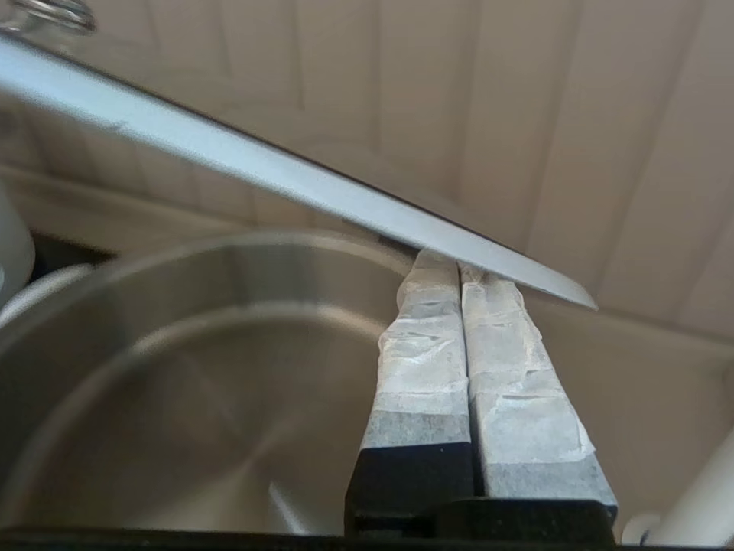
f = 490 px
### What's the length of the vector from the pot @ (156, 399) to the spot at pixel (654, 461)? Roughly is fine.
It comes to 38 cm.

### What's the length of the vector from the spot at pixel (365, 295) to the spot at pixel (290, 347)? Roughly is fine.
It comes to 8 cm.

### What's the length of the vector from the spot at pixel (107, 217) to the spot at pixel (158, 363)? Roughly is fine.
It comes to 30 cm.

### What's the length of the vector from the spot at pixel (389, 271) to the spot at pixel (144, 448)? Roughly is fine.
It comes to 22 cm.

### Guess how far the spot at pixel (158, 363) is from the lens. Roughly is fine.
Looks like 41 cm.

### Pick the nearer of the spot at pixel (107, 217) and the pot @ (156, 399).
The pot @ (156, 399) is closer to the camera.

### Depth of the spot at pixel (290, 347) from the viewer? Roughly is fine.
41 cm from the camera.

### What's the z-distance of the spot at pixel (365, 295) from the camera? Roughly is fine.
I'd say 40 cm.

